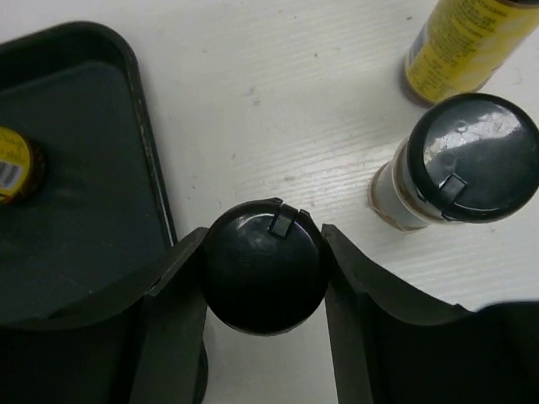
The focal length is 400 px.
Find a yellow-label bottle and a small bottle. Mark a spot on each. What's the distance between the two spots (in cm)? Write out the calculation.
Yellow-label bottle: at (493, 11), depth ≈ 13.7 cm
Small bottle: at (259, 272), depth ≈ 11.7 cm
Offset across the image ≈ 11.9 cm
Depth offset = 13.7 - 11.7 = 2.0 cm
Straight-line distance = sqrt(offset across the image^2 + depth offset^2) = sqrt(11.9^2 + 2.0^2) = 12.1 cm
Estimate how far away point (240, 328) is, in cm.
11.8
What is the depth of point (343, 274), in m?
0.10
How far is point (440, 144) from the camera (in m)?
0.12
